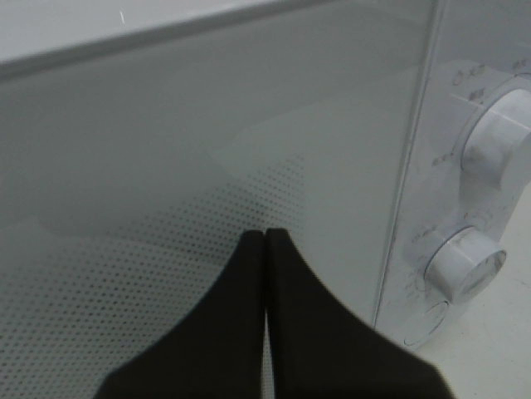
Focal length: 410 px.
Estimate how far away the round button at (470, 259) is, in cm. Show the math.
Physical size ~ 3.3 cm
Opposite edges: (440, 290), (491, 239)
Size in pixels = sqrt((491 - 440)**2 + (290 - 239)**2) = 72 px
Distance from the camera = focal length * physical size / size in pixels = 410 * 3.3 / 72 = 18.8 cm
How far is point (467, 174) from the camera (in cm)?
16.8
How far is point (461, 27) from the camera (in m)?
0.12
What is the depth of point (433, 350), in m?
0.28
